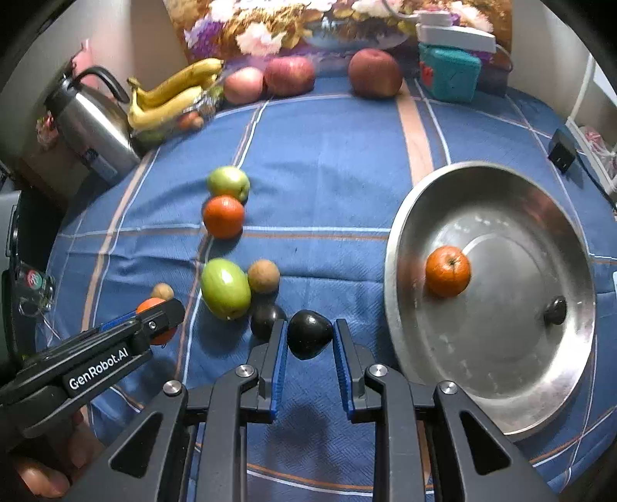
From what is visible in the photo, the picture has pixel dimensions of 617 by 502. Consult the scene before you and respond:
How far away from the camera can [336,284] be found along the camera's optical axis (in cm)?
18.1

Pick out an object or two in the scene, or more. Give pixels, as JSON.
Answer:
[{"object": "kettle", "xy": [91, 126]}]

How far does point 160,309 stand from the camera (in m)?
0.133

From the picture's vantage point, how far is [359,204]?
0.200 meters

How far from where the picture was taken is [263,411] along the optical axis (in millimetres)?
66

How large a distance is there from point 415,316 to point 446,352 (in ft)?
0.126

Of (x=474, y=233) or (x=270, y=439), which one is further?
(x=474, y=233)

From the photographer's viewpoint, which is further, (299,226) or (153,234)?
(153,234)

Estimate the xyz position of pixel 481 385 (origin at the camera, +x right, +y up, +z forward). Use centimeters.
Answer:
(13.4, -9.2, 12.7)

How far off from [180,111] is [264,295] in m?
0.322

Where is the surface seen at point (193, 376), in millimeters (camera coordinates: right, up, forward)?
(-101, -98, 176)

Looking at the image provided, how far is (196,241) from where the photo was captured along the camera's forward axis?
0.226 metres

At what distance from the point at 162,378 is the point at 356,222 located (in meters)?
0.233

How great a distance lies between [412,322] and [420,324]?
1.2cm

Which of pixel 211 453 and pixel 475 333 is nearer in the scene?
pixel 211 453

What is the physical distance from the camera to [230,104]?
32.3 centimetres

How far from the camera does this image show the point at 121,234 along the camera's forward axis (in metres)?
0.268

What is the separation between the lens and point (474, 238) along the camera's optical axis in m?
0.170
